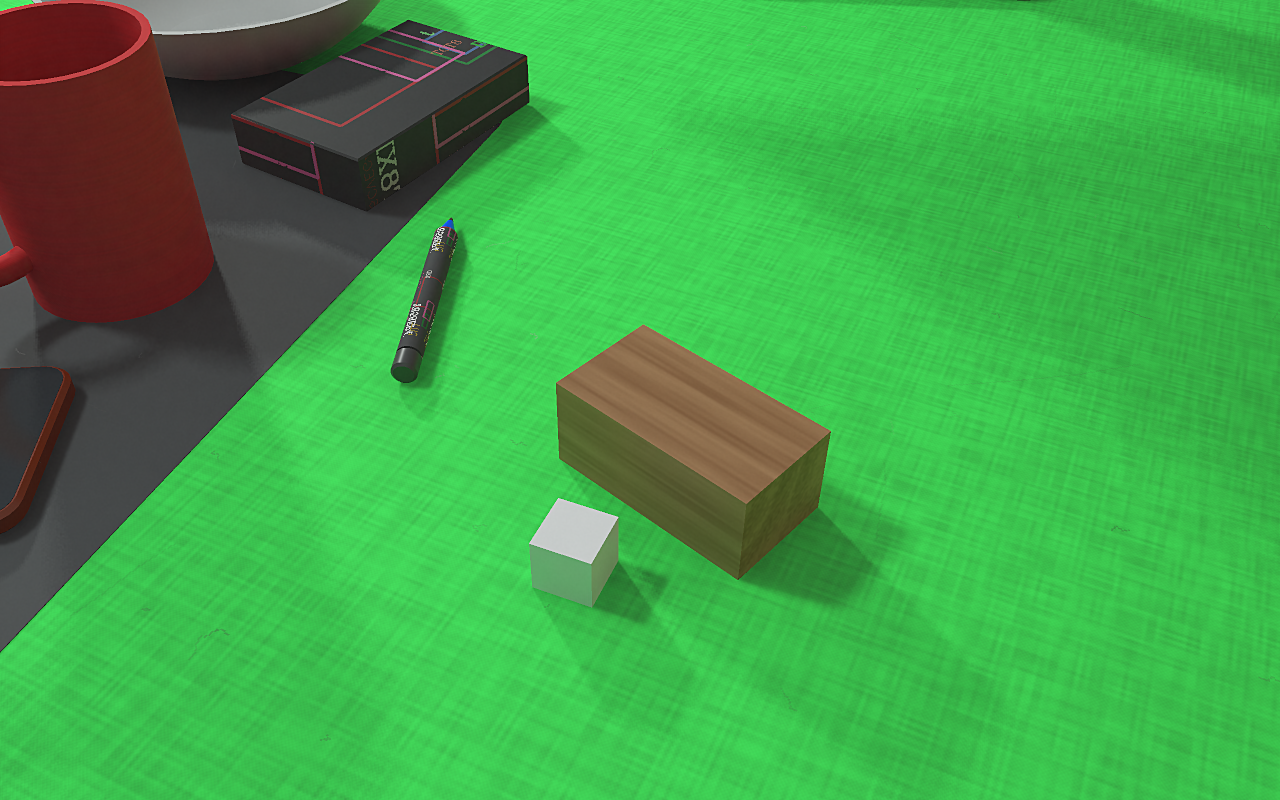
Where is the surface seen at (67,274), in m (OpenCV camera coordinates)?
(-0.205, -0.045, 0.414)

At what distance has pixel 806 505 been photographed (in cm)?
35.6

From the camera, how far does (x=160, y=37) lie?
1.678ft

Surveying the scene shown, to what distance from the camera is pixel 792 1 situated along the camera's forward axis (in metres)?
0.659

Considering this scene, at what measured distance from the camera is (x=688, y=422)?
0.345m

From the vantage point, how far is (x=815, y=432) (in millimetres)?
342

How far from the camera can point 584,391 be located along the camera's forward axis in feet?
1.163

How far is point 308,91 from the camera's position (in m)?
0.514

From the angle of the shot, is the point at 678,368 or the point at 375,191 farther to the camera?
the point at 375,191

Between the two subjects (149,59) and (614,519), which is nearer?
(614,519)

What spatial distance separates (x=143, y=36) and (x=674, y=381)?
8.59 inches

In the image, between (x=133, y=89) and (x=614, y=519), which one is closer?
(x=614, y=519)

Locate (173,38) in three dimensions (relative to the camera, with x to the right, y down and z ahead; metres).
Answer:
(-0.207, -0.160, 0.512)

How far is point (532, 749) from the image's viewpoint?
0.981ft

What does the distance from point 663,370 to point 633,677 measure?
9.7cm

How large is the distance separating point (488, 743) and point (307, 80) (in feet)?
1.118

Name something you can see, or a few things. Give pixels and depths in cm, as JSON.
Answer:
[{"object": "pen", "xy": [424, 305], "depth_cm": 42.5}, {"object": "cube", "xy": [574, 552], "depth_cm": 32.4}]

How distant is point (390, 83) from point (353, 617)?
28.2cm
